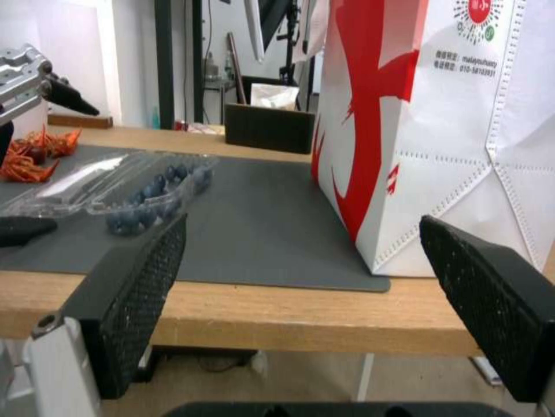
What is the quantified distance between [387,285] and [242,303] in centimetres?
13.9

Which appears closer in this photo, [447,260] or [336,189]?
[447,260]

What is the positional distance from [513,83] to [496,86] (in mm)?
15

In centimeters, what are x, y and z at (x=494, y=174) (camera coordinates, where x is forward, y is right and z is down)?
(26.0, 20.3, -2.6)

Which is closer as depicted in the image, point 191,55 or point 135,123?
point 135,123

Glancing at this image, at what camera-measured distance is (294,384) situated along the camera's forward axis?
1.14m

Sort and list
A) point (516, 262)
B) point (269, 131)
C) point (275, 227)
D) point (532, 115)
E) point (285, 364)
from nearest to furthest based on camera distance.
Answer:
point (516, 262) < point (532, 115) < point (275, 227) < point (269, 131) < point (285, 364)

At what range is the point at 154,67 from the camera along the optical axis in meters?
1.03

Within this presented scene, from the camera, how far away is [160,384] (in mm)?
1086

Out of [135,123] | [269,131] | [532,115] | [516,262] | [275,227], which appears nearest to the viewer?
[516,262]

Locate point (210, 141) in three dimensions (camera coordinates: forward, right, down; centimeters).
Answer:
(74.6, -17.6, -13.8)

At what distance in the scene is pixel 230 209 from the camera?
39.5 cm

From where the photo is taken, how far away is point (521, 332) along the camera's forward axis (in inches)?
2.72

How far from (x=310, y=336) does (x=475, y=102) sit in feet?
0.68

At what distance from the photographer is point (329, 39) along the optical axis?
0.37 m

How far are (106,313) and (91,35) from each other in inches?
34.30

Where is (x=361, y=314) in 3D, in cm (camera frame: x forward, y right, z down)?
(23.8, 7.1, 6.5)

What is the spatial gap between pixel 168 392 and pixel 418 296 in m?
1.07

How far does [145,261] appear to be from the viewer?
87mm

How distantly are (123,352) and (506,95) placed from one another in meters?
0.31

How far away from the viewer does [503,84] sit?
0.24 meters

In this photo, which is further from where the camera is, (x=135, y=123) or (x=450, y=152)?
(x=135, y=123)

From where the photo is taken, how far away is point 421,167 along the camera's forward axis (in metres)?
0.25
